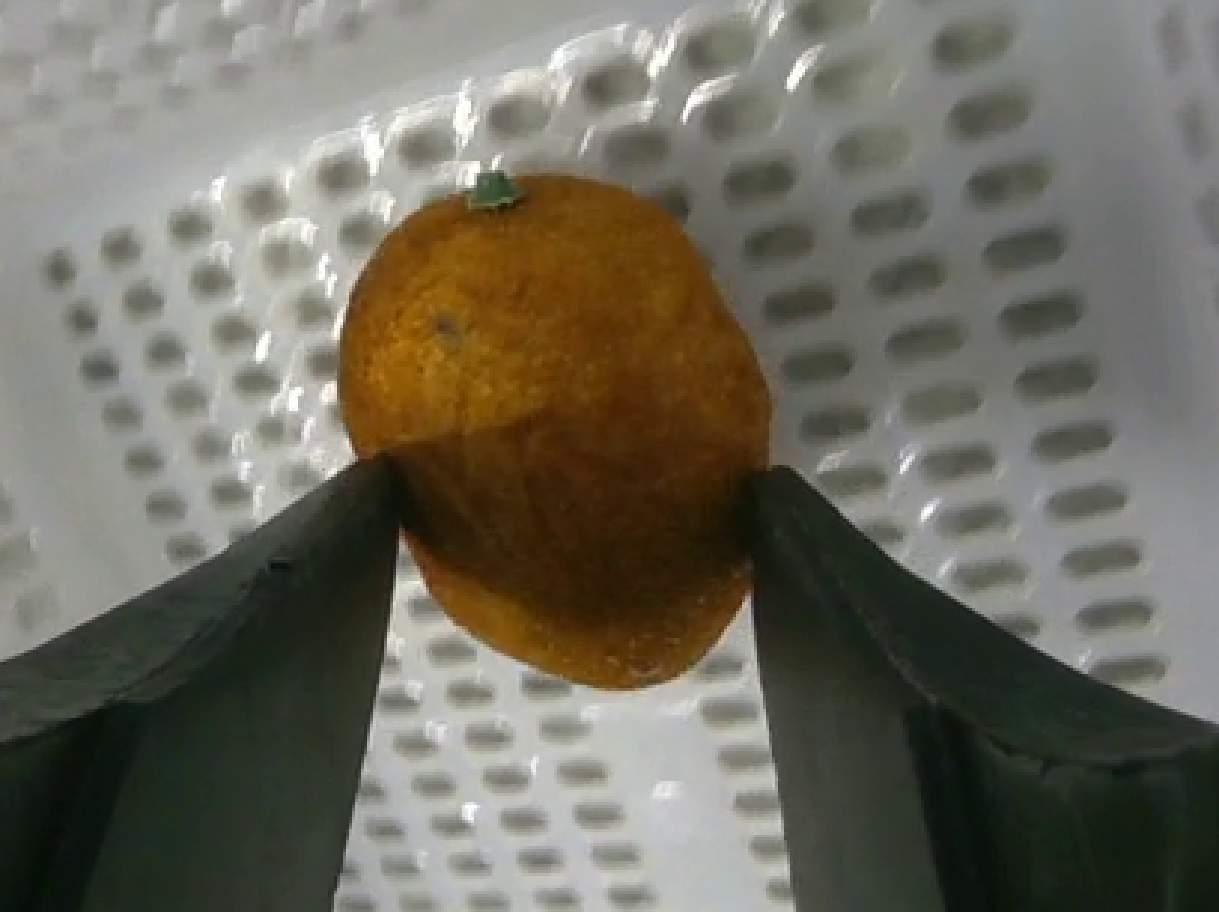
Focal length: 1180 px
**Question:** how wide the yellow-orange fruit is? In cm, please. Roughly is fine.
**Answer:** 5cm

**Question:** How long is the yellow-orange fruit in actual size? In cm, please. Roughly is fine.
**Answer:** 7cm

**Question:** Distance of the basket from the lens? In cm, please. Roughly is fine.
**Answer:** 15cm

